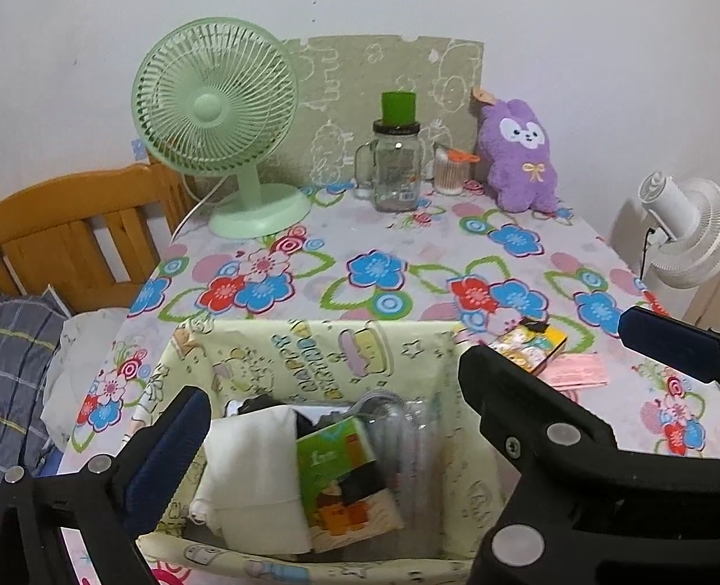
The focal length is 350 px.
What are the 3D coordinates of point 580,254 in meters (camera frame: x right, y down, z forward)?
(0.327, -0.055, 0.448)

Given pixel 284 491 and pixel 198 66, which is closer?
pixel 284 491

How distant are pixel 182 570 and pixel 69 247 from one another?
2.632ft

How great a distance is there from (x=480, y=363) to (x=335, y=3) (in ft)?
2.018

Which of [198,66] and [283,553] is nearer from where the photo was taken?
[283,553]

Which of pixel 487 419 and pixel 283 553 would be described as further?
pixel 283 553

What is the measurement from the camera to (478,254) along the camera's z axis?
0.452 meters

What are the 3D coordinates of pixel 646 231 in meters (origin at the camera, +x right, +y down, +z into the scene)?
(0.828, -0.174, 0.762)

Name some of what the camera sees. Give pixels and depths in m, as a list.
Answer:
- green packet (344,479): 0.175 m
- green lid (399,108): 0.457 m
- folded white cloth (251,467): 0.175 m
- yellow cartoon-print fabric basket (317,352): 0.231 m
- purple plush toy (519,157): 0.516 m
- green desk fan (218,130): 0.363 m

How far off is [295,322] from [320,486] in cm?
10.3

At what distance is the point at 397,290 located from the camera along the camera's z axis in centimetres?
39.8

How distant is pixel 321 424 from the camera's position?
225 millimetres

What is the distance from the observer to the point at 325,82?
0.535 metres

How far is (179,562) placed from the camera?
10.7 cm

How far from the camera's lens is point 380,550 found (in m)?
0.174

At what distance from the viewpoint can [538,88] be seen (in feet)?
1.786

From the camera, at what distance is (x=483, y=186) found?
0.630m

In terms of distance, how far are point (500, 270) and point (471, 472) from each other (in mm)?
317
